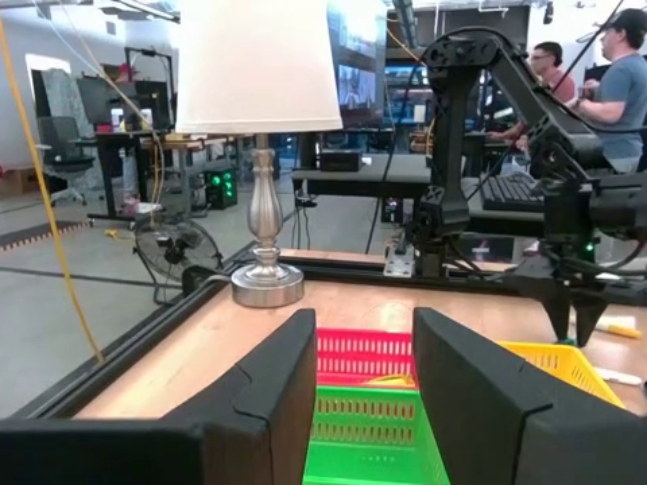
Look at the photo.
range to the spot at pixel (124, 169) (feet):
14
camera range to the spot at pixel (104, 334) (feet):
8
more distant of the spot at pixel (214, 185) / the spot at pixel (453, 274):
spot at pixel (214, 185)
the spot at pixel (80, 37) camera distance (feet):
17
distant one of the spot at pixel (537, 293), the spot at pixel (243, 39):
spot at pixel (243, 39)
